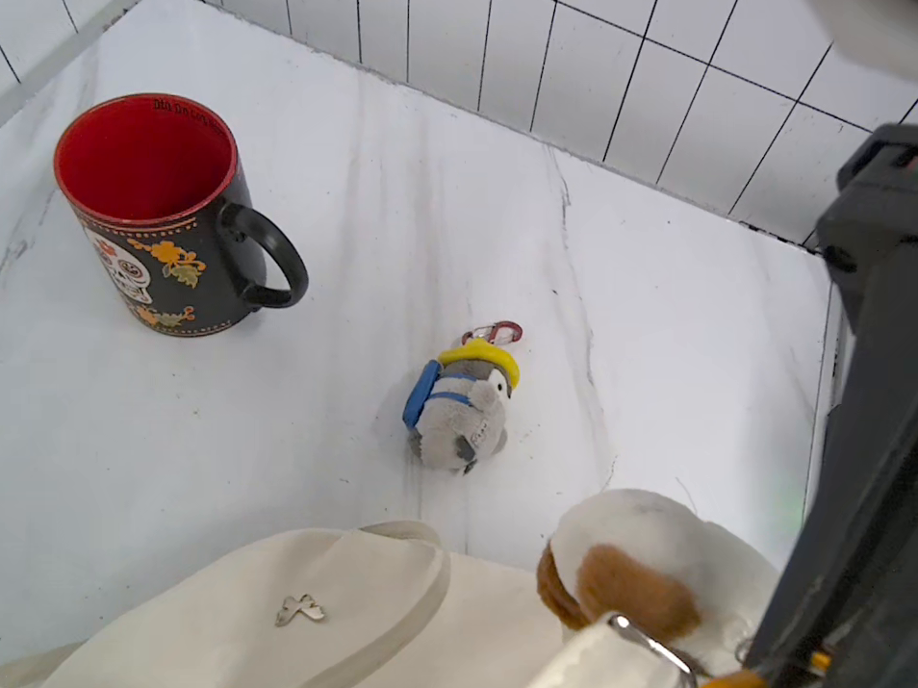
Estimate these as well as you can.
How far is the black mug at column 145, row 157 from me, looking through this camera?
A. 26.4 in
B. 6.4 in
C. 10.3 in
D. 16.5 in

D. 16.5 in

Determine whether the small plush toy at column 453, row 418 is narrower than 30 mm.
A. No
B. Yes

A. No

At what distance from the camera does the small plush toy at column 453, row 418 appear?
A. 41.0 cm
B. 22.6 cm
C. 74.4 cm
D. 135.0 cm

A. 41.0 cm

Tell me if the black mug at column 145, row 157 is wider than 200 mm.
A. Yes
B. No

B. No

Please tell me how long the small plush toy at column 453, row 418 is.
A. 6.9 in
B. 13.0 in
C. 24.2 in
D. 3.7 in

D. 3.7 in

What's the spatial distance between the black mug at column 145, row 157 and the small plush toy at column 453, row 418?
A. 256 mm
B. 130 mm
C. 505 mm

A. 256 mm

